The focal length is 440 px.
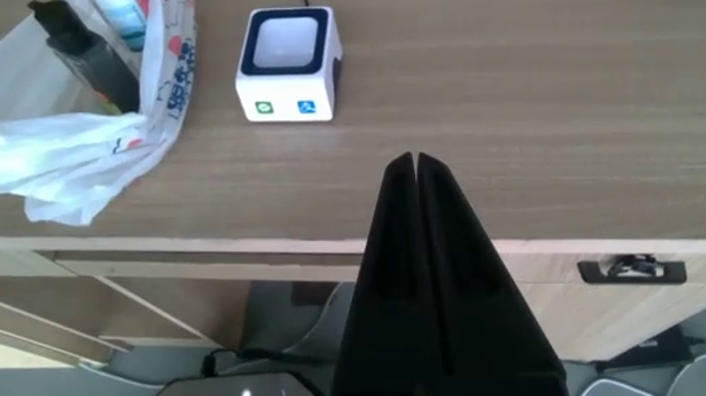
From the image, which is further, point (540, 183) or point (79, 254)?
point (79, 254)

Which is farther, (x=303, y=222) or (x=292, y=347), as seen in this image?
(x=292, y=347)

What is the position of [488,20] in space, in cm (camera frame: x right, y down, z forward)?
(17.5, -22.8, 54.8)

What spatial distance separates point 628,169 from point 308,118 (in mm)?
330

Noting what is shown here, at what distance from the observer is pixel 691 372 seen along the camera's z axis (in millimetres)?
1016

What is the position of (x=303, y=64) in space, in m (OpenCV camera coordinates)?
(-0.050, -0.138, 0.451)

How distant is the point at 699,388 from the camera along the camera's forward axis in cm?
100.3

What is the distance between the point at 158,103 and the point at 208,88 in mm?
80

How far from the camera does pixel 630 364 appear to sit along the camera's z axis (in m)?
1.028

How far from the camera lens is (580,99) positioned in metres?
0.466

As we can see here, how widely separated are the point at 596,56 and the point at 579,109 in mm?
90

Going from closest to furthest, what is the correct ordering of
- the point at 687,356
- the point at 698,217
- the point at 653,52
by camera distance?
the point at 698,217 → the point at 653,52 → the point at 687,356

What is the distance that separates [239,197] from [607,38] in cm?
47.2

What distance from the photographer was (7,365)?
1.101 metres

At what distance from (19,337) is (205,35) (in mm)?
755

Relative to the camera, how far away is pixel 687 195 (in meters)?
0.397

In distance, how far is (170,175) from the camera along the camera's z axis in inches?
18.25

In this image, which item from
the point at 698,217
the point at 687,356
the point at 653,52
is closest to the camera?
the point at 698,217

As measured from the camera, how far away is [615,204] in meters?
0.399

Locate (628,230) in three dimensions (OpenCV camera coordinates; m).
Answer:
(0.252, 0.030, 0.385)

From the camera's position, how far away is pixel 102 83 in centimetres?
47.0

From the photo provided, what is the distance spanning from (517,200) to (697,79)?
273 millimetres

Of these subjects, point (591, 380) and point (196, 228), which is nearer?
point (196, 228)
